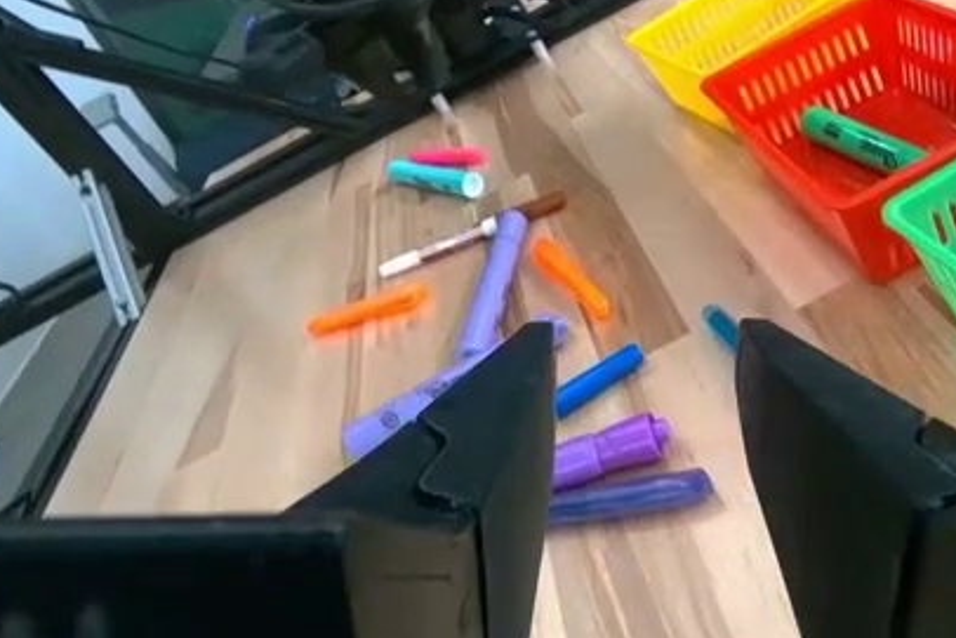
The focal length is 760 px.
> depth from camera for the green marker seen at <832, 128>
About 15.4 inches.
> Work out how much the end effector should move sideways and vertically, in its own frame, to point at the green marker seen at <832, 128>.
4.6 inches right, 1.5 inches down.
